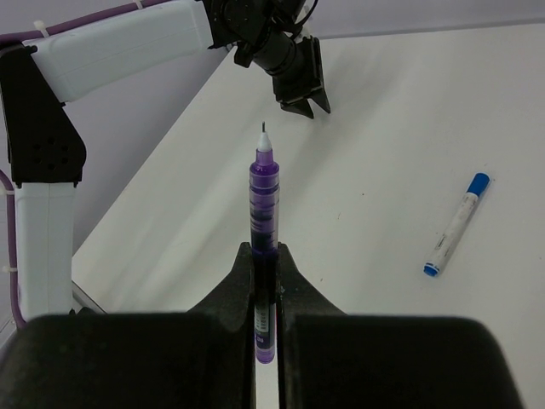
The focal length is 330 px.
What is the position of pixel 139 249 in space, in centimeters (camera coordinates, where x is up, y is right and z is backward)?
(-8.3, -24.9, -62.7)

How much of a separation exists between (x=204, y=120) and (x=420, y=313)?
602 mm

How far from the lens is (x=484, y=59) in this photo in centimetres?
51.2

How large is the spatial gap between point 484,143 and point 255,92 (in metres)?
0.473

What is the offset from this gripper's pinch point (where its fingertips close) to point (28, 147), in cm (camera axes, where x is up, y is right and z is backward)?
(7.6, -23.2, -16.8)

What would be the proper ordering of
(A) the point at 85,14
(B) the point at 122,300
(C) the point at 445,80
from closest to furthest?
(C) the point at 445,80 → (B) the point at 122,300 → (A) the point at 85,14

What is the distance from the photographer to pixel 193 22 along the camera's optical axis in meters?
0.361

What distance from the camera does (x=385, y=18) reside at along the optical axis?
2.138 feet

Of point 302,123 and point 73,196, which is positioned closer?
point 73,196

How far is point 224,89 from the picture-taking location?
2.647ft

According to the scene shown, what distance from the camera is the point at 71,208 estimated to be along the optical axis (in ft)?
1.240

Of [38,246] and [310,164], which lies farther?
[310,164]

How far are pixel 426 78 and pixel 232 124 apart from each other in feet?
1.246

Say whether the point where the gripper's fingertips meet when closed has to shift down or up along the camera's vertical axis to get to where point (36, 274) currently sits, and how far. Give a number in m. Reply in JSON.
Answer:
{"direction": "down", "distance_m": 0.060}

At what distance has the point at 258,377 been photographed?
7.2 cm

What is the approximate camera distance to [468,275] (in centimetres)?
36.1

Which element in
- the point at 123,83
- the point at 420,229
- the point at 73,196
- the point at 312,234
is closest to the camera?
the point at 73,196

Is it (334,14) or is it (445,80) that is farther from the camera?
(334,14)

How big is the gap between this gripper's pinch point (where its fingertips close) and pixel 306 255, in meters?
0.322

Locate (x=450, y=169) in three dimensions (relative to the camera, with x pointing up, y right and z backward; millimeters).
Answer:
(48, 237, -436)

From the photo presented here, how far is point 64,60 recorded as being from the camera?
0.311 meters

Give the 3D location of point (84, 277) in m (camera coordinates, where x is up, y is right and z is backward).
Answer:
(-0.142, -0.369, -0.654)

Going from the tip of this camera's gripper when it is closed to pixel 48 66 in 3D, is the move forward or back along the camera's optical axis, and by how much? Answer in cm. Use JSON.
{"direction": "forward", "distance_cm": 15.6}

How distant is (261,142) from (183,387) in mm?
78

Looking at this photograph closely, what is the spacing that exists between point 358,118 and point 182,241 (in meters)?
0.371

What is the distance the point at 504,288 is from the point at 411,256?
96mm

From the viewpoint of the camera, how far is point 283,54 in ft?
1.489
